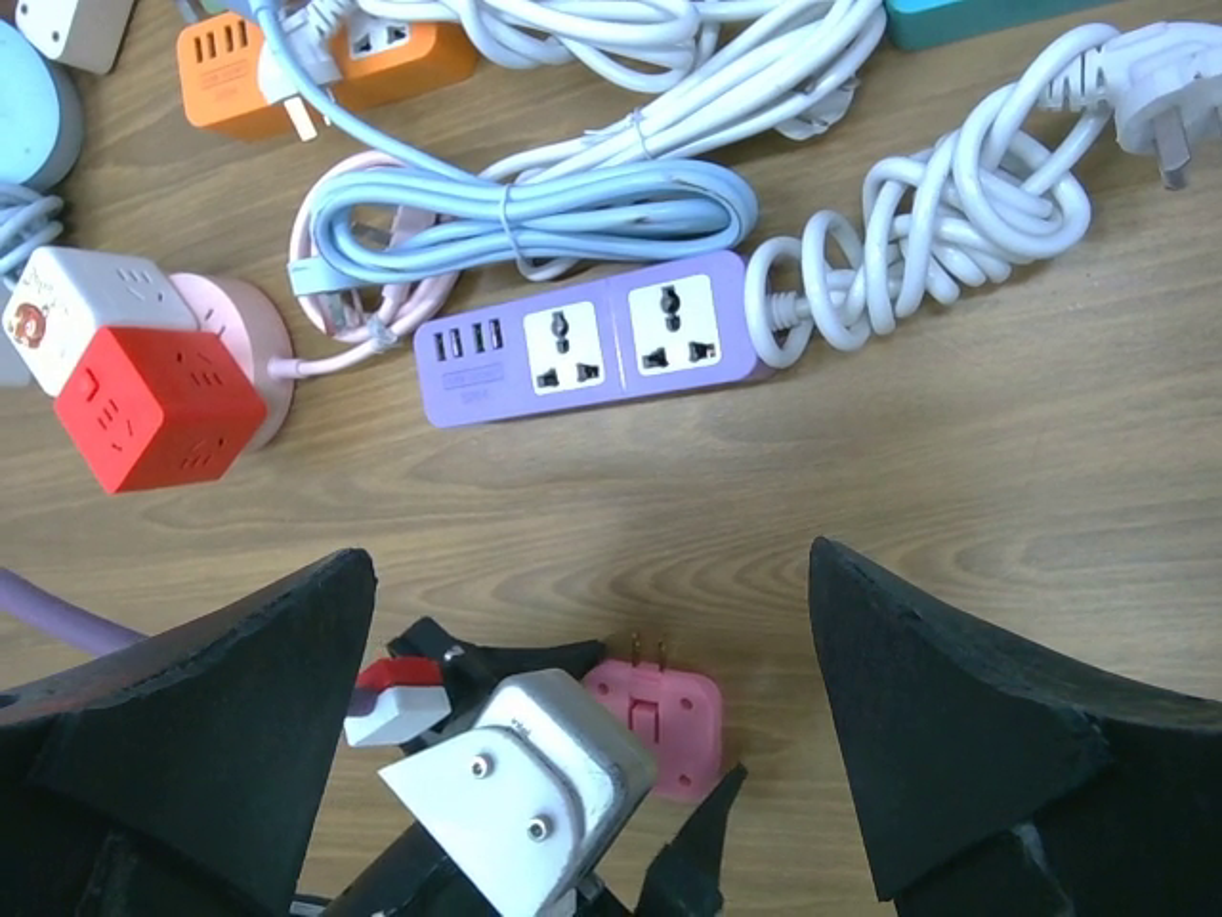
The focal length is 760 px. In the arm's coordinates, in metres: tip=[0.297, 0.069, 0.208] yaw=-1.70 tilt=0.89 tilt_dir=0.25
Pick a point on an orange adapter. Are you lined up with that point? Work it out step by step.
Orange adapter: at (392, 62)
Where the gripper would land if it went straight down: (789, 481)
Error right in the image ≈ -0.166 m
Error up in the image ≈ 0.188 m
Image right, in the arm's axes = (cos(yaw), sin(yaw)) = (cos(-1.70), sin(-1.70)) = (-0.129, -0.992)
Image up, in the arm's axes = (-sin(yaw), cos(yaw)) = (0.992, -0.129)
Move = error right × image right + error up × image up = -0.166 × (-0.129, -0.992) + 0.188 × (0.992, -0.129) = (0.208, 0.140) m
New position = tip + move = (0.297, 0.069) + (0.208, 0.140) = (0.505, 0.209) m
Length of the move = √(0.208² + 0.140²) = 0.251 m
Lined up (within 0.02 m)? 0.251 ≥ 0.02, so no
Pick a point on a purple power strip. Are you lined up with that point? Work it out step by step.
Purple power strip: at (659, 329)
Where the gripper would land if it went straight down: (789, 481)
Error right in the image ≈ -0.041 m
Error up in the image ≈ 0.061 m
Image right, in the arm's axes = (cos(yaw), sin(yaw)) = (cos(-1.70), sin(-1.70)) = (-0.129, -0.992)
Image up, in the arm's axes = (-sin(yaw), cos(yaw)) = (0.992, -0.129)
Move = error right × image right + error up × image up = -0.041 × (-0.129, -0.992) + 0.061 × (0.992, -0.129) = (0.066, 0.033) m
New position = tip + move = (0.297, 0.069) + (0.066, 0.033) = (0.363, 0.102) m
Length of the move = √(0.066² + 0.033²) = 0.074 m
Lined up (within 0.02 m)? 0.074 ≥ 0.02, so no
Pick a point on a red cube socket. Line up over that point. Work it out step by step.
Red cube socket: at (159, 409)
Where the gripper would land if it went straight down: (789, 481)
Error right in the image ≈ -0.258 m
Error up in the image ≈ 0.035 m
Image right, in the arm's axes = (cos(yaw), sin(yaw)) = (cos(-1.70), sin(-1.70)) = (-0.129, -0.992)
Image up, in the arm's axes = (-sin(yaw), cos(yaw)) = (0.992, -0.129)
Move = error right × image right + error up × image up = -0.258 × (-0.129, -0.992) + 0.035 × (0.992, -0.129) = (0.068, 0.251) m
New position = tip + move = (0.297, 0.069) + (0.068, 0.251) = (0.365, 0.320) m
Length of the move = √(0.068² + 0.251²) = 0.260 m
Lined up to begin with (within 0.02 m)? 0.260 ≥ 0.02, so no
